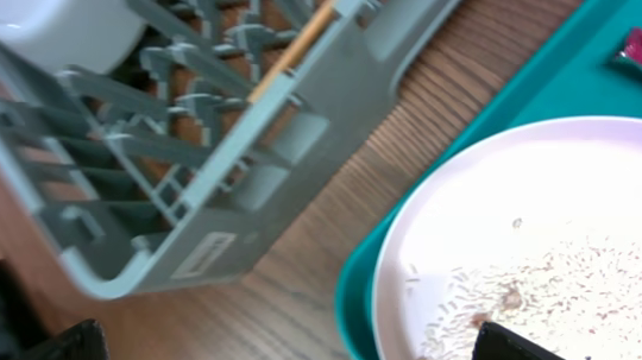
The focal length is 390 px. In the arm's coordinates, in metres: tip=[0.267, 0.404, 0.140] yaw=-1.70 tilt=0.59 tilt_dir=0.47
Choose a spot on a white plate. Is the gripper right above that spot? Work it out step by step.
White plate: pixel (574, 166)
Spot straight below the gripper: (372, 271)
Error right in the image ≈ 0.098 m
Error up in the image ≈ 0.056 m
Image right, in the arm's axes = (cos(yaw), sin(yaw)) = (cos(-1.70), sin(-1.70)) = (-0.129, -0.992)
Image up, in the arm's axes = (-sin(yaw), cos(yaw)) = (0.992, -0.129)
Move = error right × image right + error up × image up = 0.098 × (-0.129, -0.992) + 0.056 × (0.992, -0.129) = (0.043, -0.104) m
New position = tip + move = (0.267, 0.404) + (0.043, -0.104) = (0.310, 0.300) m
Length of the move = √(0.043² + (-0.104)²) = 0.113 m
Lined up (within 0.02 m)? 0.113 ≥ 0.02, so no
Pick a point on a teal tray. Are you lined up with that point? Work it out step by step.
Teal tray: pixel (570, 83)
Spot straight below the gripper: (372, 271)
Error right in the image ≈ 0.102 m
Error up in the image ≈ 0.101 m
Image right, in the arm's axes = (cos(yaw), sin(yaw)) = (cos(-1.70), sin(-1.70)) = (-0.129, -0.992)
Image up, in the arm's axes = (-sin(yaw), cos(yaw)) = (0.992, -0.129)
Move = error right × image right + error up × image up = 0.102 × (-0.129, -0.992) + 0.101 × (0.992, -0.129) = (0.087, -0.114) m
New position = tip + move = (0.267, 0.404) + (0.087, -0.114) = (0.354, 0.290) m
Length of the move = √(0.087² + (-0.114)²) = 0.143 m
Lined up (within 0.02 m)? 0.143 ≥ 0.02, so no
